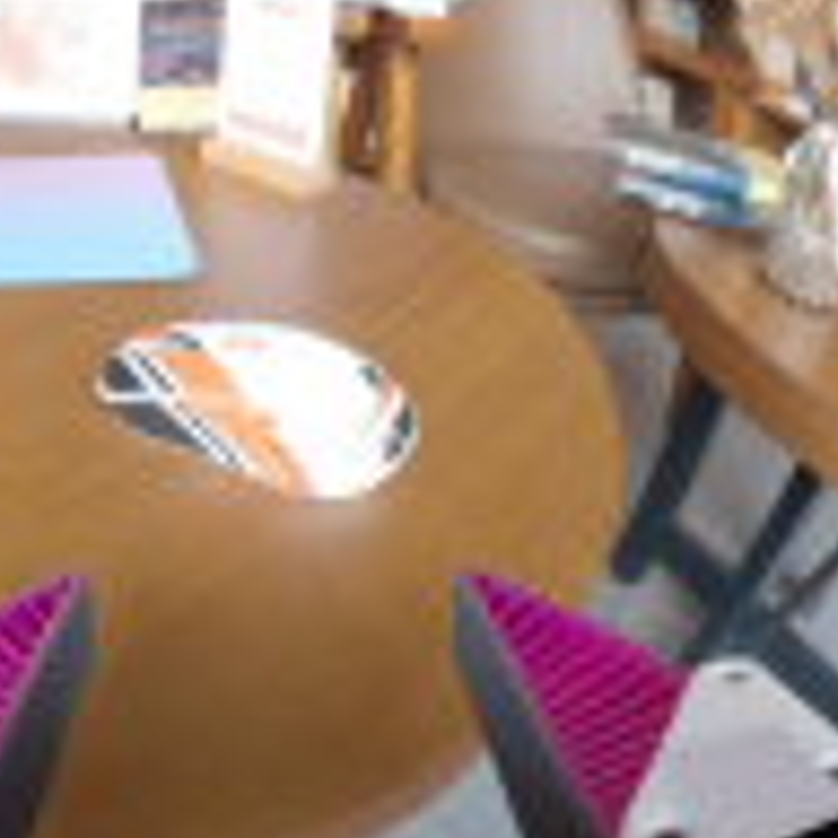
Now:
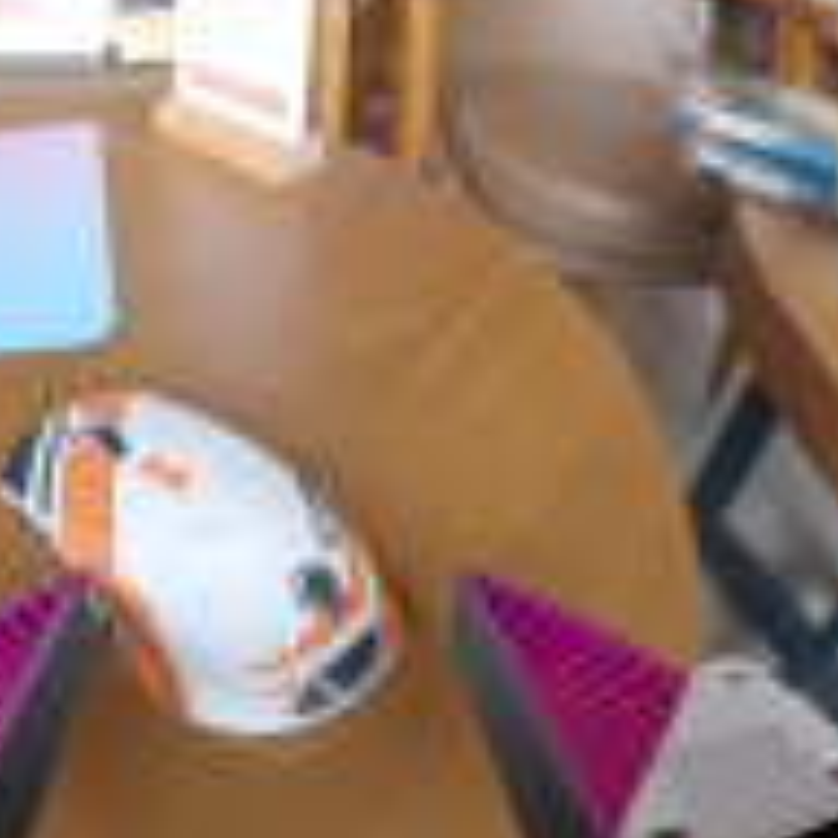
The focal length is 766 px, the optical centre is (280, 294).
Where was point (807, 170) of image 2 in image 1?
[716, 192]
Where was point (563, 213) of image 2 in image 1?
[521, 245]
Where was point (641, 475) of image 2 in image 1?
[569, 358]
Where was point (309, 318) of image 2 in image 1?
[332, 269]
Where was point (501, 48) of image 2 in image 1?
[470, 125]
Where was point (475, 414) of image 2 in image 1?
[451, 321]
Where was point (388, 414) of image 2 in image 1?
[391, 318]
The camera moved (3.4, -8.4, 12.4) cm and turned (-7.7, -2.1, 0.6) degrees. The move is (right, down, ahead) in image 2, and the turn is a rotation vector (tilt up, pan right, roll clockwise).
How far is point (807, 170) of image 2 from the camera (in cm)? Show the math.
In image 1: (716, 192)
Lens distortion: too large to triangulate
Depth by eye ≈ 44.2 cm
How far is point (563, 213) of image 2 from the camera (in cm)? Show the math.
In image 1: (521, 245)
Lens distortion: too large to triangulate
Depth by eye ≈ 66.1 cm
